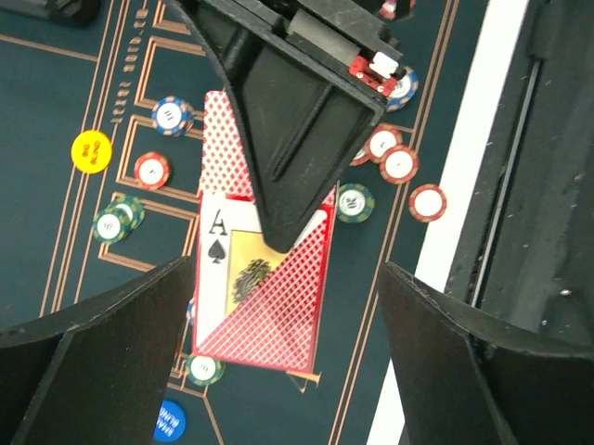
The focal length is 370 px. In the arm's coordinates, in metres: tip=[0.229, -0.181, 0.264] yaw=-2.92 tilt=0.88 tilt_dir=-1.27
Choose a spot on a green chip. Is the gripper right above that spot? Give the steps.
Green chip: pixel (355, 198)
Where the gripper would land: (292, 260)
Offset right in the picture ≈ 0.041 m
Offset up in the picture ≈ 0.045 m
Picture right, in the arm's axes = (cos(yaw), sin(yaw)) = (cos(-2.92), sin(-2.92)) = (-0.976, -0.220)
Picture up, in the arm's axes = (-sin(yaw), cos(yaw)) = (0.220, -0.976)
Move = offset right · picture right + offset up · picture up = 0.041 · (-0.976, -0.220) + 0.045 · (0.220, -0.976) = (-0.030, -0.053) m
Target = tip + move = (0.229, -0.181) + (-0.030, -0.053) = (0.199, -0.234) m
Distance to move = √((-0.030)² + (-0.053)²) = 0.061 m
Lined up (within 0.02 m)? 0.061 ≥ 0.02, so no
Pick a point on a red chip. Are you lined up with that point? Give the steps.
Red chip: pixel (151, 167)
Where the gripper would land: (292, 260)
Offset right in the picture ≈ -0.183 m
Offset up in the picture ≈ 0.081 m
Picture right, in the arm's axes = (cos(yaw), sin(yaw)) = (cos(-2.92), sin(-2.92)) = (-0.976, -0.220)
Picture up, in the arm's axes = (-sin(yaw), cos(yaw)) = (0.220, -0.976)
Move = offset right · picture right + offset up · picture up = -0.183 · (-0.976, -0.220) + 0.081 · (0.220, -0.976) = (0.196, -0.039) m
Target = tip + move = (0.229, -0.181) + (0.196, -0.039) = (0.425, -0.220) m
Distance to move = √(0.196² + (-0.039)²) = 0.200 m
Lined up (within 0.02 m)? 0.200 ≥ 0.02, so no
